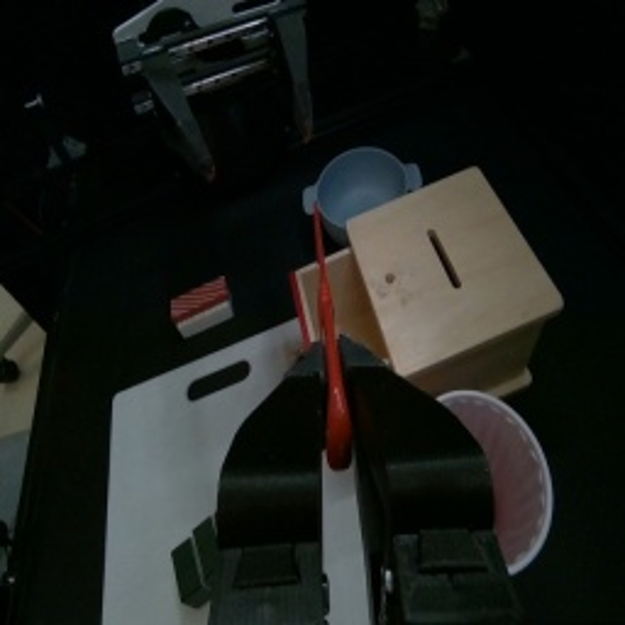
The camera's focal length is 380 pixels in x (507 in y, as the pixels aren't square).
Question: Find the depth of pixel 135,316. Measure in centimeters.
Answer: 50.5

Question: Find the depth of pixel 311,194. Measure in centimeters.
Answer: 53.9

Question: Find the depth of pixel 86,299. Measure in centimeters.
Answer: 53.7

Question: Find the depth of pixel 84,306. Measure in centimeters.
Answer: 53.0

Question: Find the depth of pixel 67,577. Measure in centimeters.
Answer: 36.3

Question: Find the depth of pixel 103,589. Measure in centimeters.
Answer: 35.1

